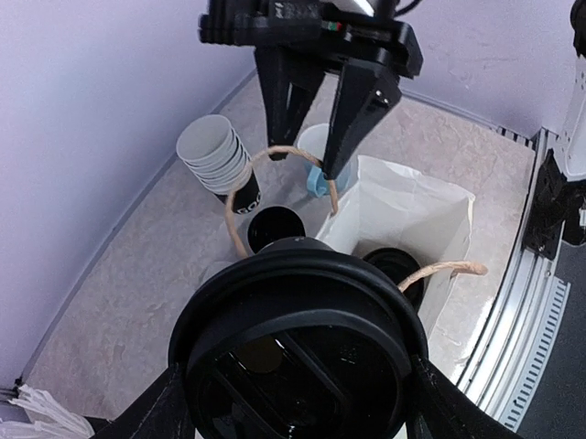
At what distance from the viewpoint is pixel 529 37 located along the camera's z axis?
0.423 metres

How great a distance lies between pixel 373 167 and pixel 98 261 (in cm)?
62.0

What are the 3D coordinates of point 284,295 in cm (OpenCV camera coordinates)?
(-0.3, 2.0, 8.5)

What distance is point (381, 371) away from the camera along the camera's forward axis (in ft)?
0.276

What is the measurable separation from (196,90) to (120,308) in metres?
0.518

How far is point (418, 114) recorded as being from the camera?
0.632 metres

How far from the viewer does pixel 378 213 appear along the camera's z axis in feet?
1.155

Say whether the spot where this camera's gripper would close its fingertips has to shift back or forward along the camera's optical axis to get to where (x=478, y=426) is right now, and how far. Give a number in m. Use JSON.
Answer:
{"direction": "back", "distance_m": 0.041}

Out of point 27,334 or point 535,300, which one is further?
point 27,334

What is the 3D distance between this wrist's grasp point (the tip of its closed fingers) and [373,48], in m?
0.162

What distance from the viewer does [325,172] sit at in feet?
0.660

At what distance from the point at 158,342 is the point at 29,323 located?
357 mm

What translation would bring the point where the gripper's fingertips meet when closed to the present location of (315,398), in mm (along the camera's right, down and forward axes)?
(5, 4, -5)

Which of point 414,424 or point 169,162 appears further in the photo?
point 169,162

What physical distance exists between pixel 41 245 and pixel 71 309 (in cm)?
15.9

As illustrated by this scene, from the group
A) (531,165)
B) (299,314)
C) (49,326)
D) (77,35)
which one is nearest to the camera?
(299,314)

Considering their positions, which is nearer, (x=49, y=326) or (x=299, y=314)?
(x=299, y=314)

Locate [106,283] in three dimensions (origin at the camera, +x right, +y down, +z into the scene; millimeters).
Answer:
(-390, 133, 588)

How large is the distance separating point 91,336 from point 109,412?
0.163m

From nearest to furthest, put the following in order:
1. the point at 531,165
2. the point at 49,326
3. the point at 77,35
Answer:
1. the point at 77,35
2. the point at 531,165
3. the point at 49,326

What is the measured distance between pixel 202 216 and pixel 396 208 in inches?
16.03

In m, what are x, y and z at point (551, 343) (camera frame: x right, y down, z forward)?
(0.409, 0.196, 0.373)

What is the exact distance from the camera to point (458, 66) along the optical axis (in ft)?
1.934

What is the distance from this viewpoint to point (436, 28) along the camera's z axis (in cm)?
54.5

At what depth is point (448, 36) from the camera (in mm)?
542

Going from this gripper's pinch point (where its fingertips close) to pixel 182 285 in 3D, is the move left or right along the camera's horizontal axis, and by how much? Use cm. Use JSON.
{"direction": "left", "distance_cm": 20.2}

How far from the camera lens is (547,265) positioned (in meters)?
0.430
